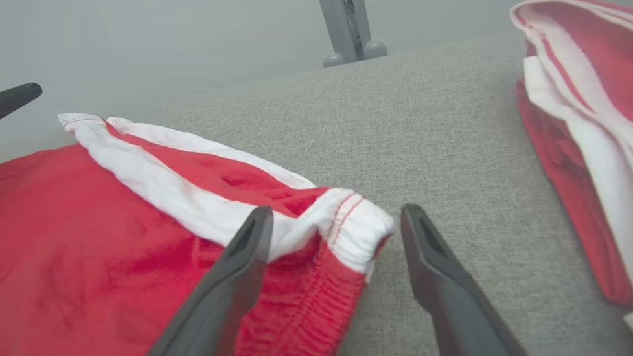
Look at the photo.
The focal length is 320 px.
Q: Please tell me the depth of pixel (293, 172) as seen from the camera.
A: 0.181 m
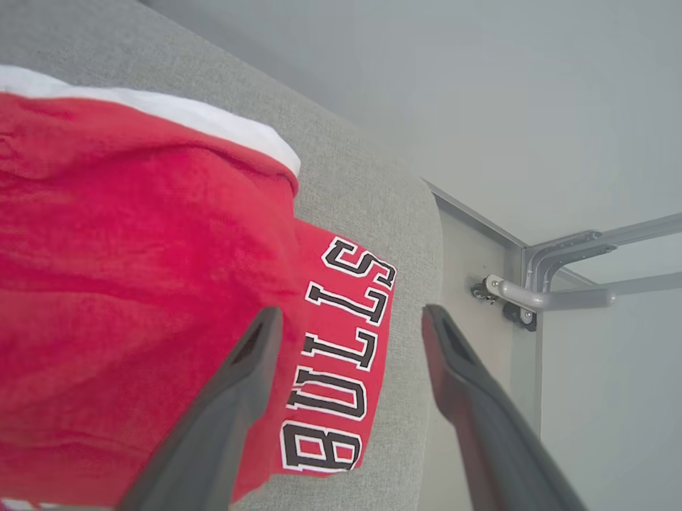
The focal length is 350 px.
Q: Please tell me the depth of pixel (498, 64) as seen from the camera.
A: 0.455 m
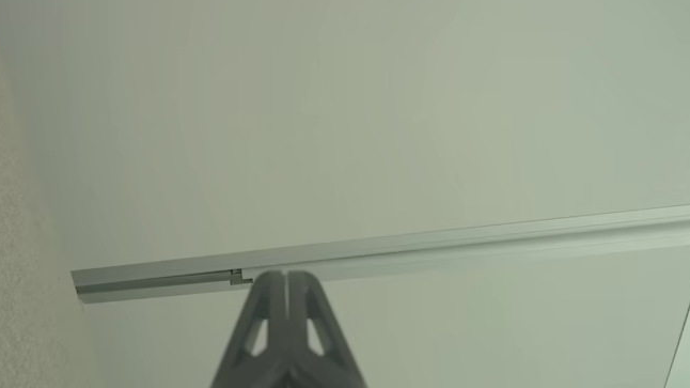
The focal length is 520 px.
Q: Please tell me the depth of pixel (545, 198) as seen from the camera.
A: 0.809 m
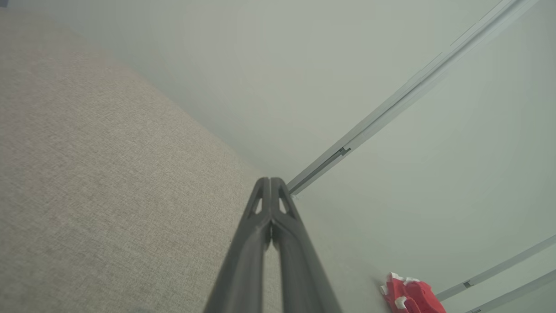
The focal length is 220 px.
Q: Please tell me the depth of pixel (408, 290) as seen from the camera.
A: 0.435 m
